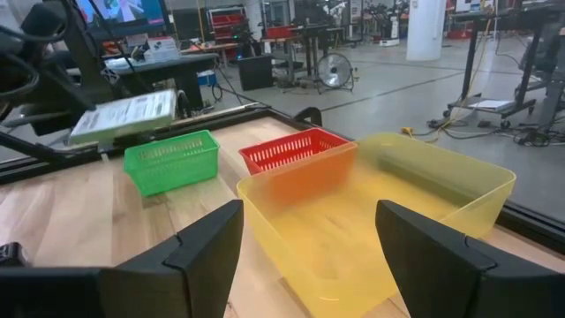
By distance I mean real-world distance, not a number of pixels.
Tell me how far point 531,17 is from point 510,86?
3.188 feet

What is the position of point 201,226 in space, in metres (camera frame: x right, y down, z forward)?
(-0.023, 0.018, 0.080)

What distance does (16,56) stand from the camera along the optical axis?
327 mm

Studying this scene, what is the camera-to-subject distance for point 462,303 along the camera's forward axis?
6.3 centimetres

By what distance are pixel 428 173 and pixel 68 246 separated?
490 millimetres

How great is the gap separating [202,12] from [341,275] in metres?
4.955

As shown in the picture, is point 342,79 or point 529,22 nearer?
point 529,22

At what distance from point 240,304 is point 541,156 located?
8.905 ft

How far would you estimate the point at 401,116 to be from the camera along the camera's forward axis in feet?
10.460

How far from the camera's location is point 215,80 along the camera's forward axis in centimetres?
492.6

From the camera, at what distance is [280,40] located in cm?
450.4

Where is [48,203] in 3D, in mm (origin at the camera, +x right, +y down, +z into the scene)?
(-401, 72, 483)

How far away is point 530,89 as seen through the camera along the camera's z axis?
2725 millimetres

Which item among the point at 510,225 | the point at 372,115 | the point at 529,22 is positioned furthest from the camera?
the point at 372,115

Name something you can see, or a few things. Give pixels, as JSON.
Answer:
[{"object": "yellow bin", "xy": [371, 212]}]

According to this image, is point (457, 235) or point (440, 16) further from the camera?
point (440, 16)

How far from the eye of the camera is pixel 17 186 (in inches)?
22.00

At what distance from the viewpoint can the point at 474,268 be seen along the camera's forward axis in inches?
2.33
